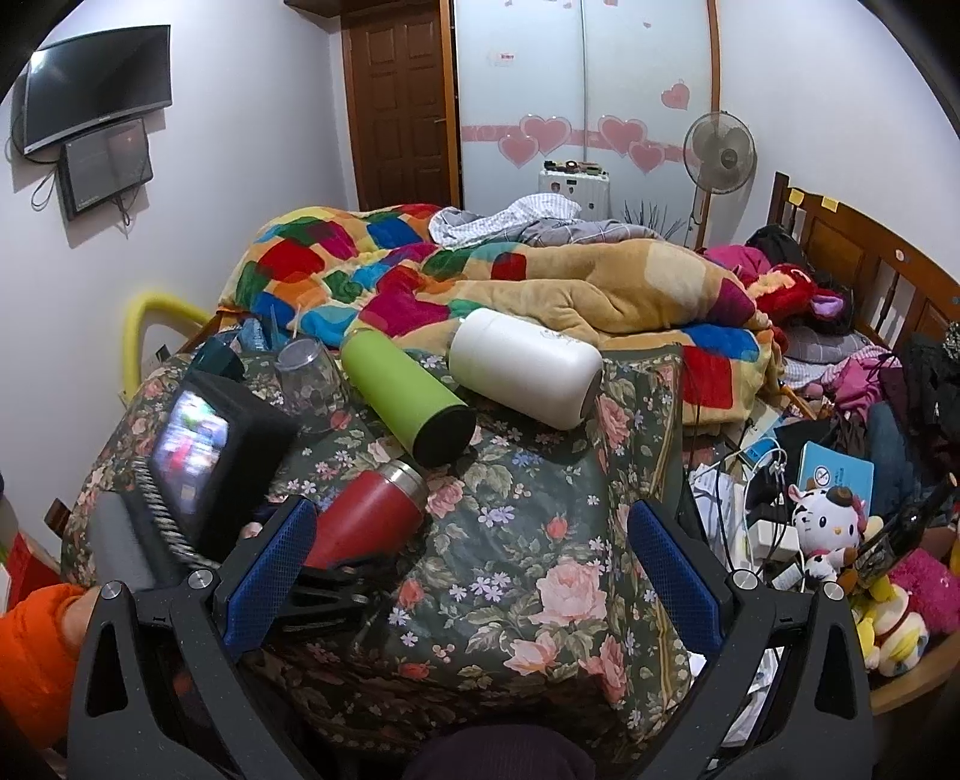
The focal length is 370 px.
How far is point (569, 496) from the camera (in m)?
0.30
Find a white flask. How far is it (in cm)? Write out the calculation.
Position in the image: (548, 375)
Endpoints: (507, 406), (543, 327)
Span in the image = sqrt((543 - 507)**2 + (406 - 327)**2) = 87 px
Actual span ~ 8.0 cm
Distance = focal length * actual span / span in the image = 370 * 8.0 / 87 = 34.0 cm
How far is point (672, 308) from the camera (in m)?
0.61
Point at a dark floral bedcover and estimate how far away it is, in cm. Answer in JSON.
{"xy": [521, 599], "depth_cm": 24.1}
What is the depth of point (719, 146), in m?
1.09
